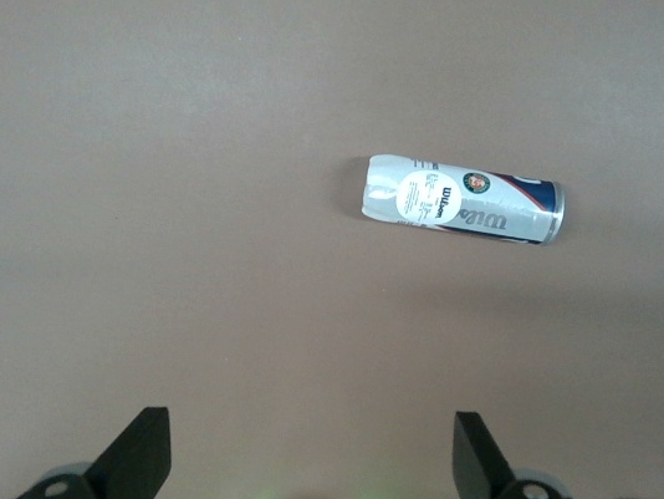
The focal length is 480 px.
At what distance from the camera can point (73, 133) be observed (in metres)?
0.61

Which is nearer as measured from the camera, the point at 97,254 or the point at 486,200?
the point at 486,200

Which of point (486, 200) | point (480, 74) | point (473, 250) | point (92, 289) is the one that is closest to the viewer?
point (486, 200)

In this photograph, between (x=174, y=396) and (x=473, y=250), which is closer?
(x=473, y=250)

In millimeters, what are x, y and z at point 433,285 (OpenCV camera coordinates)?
(130, 46, 616)

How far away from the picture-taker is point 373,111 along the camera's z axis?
57.6cm

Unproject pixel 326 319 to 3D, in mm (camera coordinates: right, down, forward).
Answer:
(-7, 92, 636)

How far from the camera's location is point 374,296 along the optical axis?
2.048ft

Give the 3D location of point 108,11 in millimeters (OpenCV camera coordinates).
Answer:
(-262, -279, 573)

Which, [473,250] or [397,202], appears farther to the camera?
[473,250]

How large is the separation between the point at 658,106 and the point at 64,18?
0.71 metres

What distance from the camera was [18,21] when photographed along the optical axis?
583 mm

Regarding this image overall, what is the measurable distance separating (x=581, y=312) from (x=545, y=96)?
0.28 meters

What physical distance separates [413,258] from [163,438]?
49.1 cm

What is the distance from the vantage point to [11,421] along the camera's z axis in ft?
2.31

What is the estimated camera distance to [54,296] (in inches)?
25.87

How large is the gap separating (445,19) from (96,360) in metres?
0.63

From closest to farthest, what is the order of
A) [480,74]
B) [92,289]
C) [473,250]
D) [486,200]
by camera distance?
[486,200]
[480,74]
[473,250]
[92,289]

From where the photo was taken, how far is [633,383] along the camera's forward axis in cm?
62.5

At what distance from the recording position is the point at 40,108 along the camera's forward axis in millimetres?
603

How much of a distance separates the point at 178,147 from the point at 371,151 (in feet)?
0.78

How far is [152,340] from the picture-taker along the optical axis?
66.1cm

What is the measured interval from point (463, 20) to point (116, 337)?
599 mm
